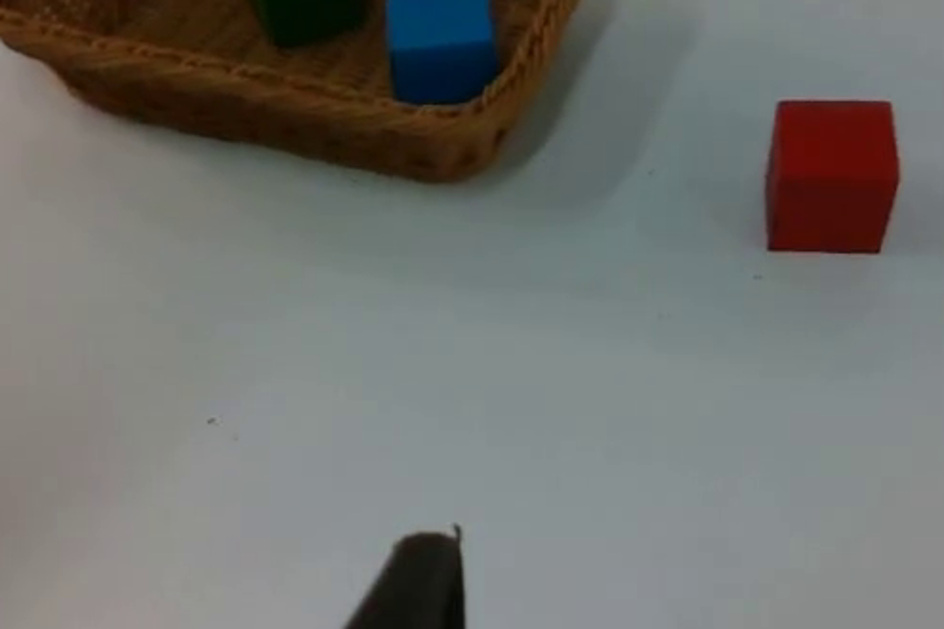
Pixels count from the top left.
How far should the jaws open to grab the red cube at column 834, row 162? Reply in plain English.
It measures about 5.4 centimeters.
